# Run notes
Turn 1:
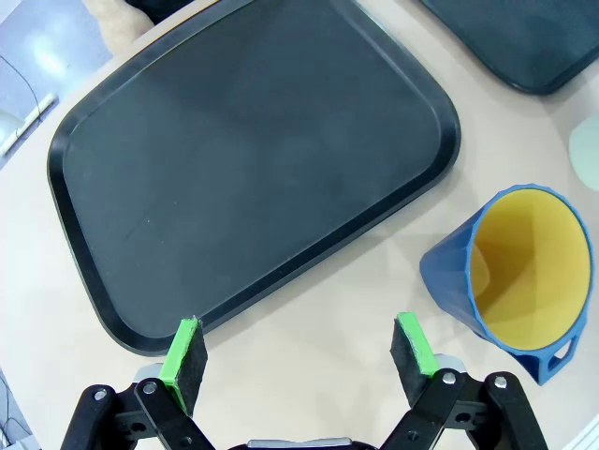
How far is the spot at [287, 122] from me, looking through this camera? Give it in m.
0.265 m

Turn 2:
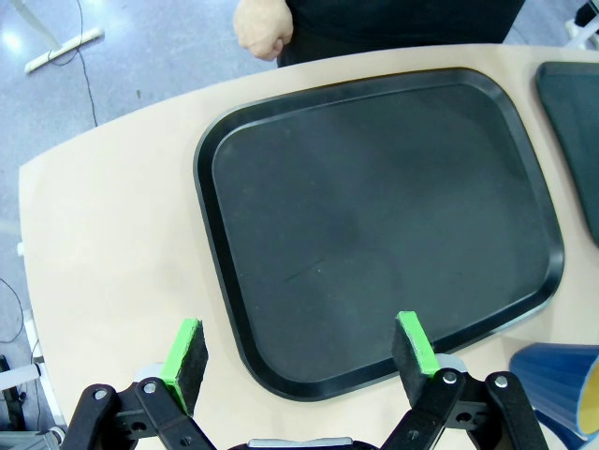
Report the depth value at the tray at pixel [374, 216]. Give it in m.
0.293 m

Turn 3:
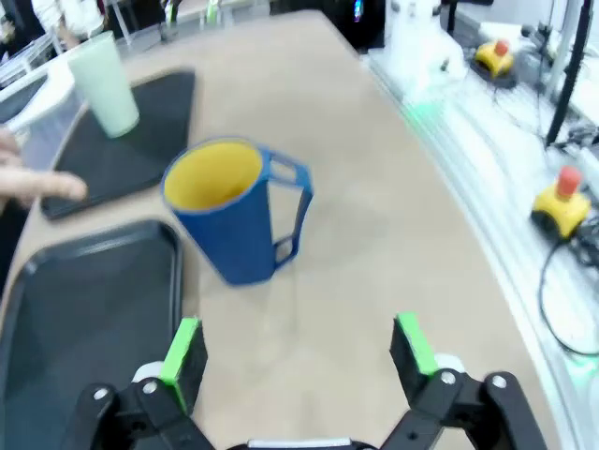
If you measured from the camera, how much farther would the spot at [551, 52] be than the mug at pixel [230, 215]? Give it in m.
0.430 m

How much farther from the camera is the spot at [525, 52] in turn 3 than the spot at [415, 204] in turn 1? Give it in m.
0.457 m

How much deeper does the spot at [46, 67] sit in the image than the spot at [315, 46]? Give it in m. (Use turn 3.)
0.403 m

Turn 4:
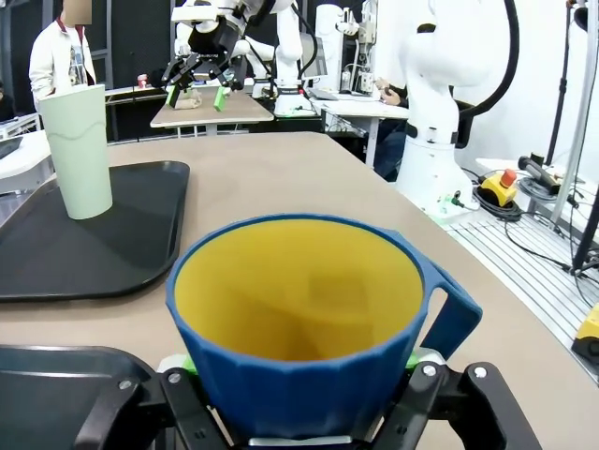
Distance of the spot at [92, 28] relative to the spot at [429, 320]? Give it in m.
4.902 m

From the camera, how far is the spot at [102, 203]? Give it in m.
0.378 m

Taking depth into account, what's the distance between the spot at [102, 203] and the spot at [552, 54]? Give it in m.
2.727 m

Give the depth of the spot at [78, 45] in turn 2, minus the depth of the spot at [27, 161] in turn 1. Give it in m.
0.945 m

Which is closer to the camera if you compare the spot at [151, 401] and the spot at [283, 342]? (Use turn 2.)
The spot at [151, 401]

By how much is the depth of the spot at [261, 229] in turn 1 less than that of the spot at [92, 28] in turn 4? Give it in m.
2.998 m

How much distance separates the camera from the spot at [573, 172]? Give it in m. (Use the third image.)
0.382 m

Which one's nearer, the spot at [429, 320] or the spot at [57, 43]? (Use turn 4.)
The spot at [429, 320]

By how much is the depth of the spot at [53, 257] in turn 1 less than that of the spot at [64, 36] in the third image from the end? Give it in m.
0.997 m

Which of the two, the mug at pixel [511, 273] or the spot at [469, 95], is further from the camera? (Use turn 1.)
The spot at [469, 95]

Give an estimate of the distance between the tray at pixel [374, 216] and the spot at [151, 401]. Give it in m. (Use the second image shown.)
0.243 m

